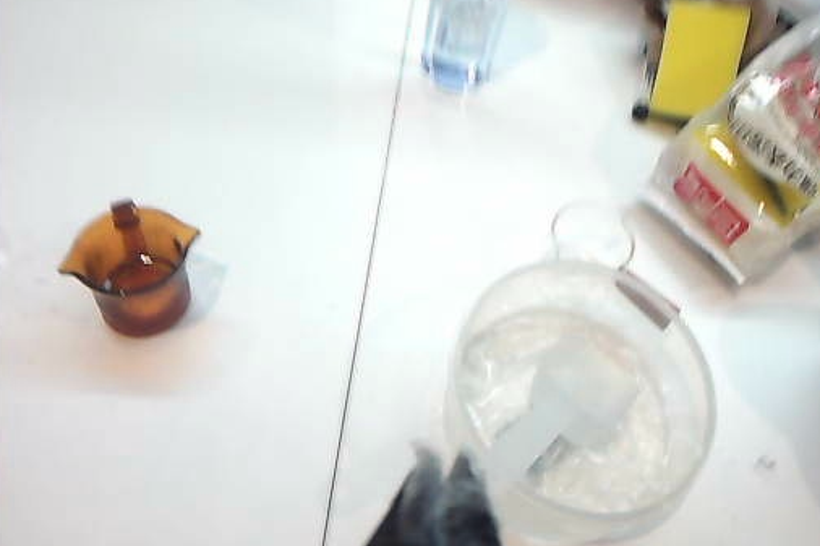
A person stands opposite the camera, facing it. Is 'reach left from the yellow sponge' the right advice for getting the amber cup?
no

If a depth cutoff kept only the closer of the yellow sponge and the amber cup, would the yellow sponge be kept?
no

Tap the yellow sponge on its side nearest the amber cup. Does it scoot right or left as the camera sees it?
right

